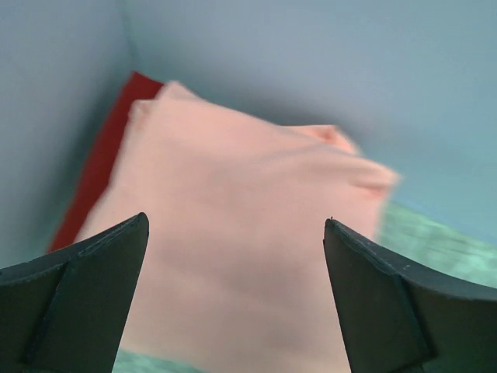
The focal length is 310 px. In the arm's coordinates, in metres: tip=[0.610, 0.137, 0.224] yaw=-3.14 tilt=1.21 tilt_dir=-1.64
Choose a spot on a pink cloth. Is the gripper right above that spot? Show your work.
Pink cloth: pixel (237, 190)
Where the gripper would land: (214, 253)
Error right in the image ≈ 0.018 m
Error up in the image ≈ 0.058 m
Image right, in the arm's axes = (cos(yaw), sin(yaw)) = (cos(-3.14), sin(-3.14)) = (-1.000, -0.002)
Image up, in the arm's axes = (-sin(yaw), cos(yaw)) = (0.002, -1.000)
Move = error right × image right + error up × image up = 0.018 × (-1.000, -0.002) + 0.058 × (0.002, -1.000) = (-0.018, -0.058) m
Goal = tip + move = (0.610, 0.137) + (-0.018, -0.058) = (0.592, 0.079) m
Distance to move = √((-0.018)² + (-0.058)²) = 0.061 m
Lined up (within 0.02 m)? 0.061 ≥ 0.02, so no
